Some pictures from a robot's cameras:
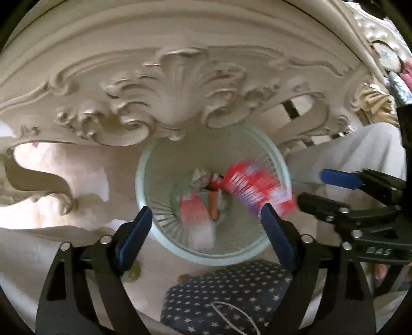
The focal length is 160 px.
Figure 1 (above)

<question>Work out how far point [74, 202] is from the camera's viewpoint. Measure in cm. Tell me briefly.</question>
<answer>34.4 cm.</answer>
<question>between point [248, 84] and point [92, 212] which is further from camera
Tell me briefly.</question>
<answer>I'd go with point [92, 212].</answer>
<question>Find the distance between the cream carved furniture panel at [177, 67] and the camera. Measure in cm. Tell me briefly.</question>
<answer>9.6 cm from the camera.</answer>
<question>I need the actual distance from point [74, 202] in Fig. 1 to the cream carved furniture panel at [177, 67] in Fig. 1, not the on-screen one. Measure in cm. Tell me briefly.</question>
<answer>roughly 48.6 cm</answer>
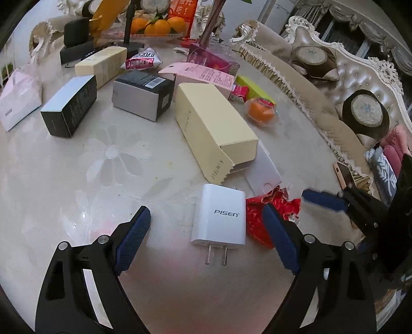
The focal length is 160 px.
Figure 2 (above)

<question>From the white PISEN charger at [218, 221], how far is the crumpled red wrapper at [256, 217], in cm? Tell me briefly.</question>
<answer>Roughly 3.8 cm in a straight line.</answer>
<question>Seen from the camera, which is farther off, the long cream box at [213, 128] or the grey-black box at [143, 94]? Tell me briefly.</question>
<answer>Farther: the grey-black box</answer>
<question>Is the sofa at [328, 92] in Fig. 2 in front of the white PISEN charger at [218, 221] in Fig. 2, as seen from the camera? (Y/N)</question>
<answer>N</answer>
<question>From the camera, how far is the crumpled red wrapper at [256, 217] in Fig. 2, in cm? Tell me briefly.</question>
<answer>Close to 12.2 cm.</answer>
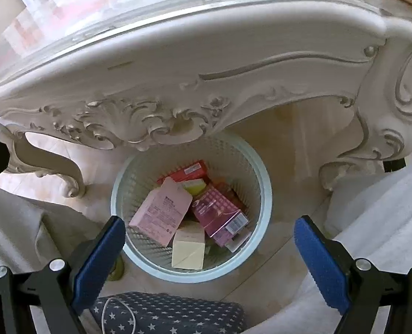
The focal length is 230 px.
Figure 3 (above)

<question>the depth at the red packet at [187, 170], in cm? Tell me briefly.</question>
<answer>Close to 44.4 cm.</answer>
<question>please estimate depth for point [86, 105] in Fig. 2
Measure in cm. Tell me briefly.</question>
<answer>Close to 14.7 cm.</answer>
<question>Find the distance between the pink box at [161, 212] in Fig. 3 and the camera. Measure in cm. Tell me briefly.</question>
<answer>It's roughly 35.1 cm from the lens.</answer>
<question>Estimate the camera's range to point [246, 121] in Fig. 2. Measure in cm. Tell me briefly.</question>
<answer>Approximately 23.1 cm.</answer>
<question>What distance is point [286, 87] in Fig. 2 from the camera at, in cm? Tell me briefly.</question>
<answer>Roughly 73.8 cm.</answer>
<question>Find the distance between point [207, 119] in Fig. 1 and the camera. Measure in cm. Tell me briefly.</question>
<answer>I'd say 17.4 cm.</answer>
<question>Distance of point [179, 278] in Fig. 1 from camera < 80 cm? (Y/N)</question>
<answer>Y</answer>
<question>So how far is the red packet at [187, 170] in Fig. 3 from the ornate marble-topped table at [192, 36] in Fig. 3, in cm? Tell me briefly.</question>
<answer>Somewhere around 33.4 cm.</answer>
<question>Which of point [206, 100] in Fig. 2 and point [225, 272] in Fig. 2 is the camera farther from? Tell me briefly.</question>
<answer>The farther one is point [206, 100] in Fig. 2.</answer>
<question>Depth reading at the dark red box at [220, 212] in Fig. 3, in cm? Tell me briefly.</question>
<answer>The depth is 33.8 cm.</answer>
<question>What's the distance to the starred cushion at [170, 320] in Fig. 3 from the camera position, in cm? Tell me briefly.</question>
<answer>Estimated at 23.4 cm.</answer>
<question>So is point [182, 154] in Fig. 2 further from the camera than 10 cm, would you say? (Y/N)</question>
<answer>Y</answer>
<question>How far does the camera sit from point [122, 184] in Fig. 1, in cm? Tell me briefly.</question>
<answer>Approximately 42.1 cm.</answer>
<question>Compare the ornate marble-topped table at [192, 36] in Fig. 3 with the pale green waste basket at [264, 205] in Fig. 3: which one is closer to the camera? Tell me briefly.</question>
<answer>Going with the ornate marble-topped table.</answer>
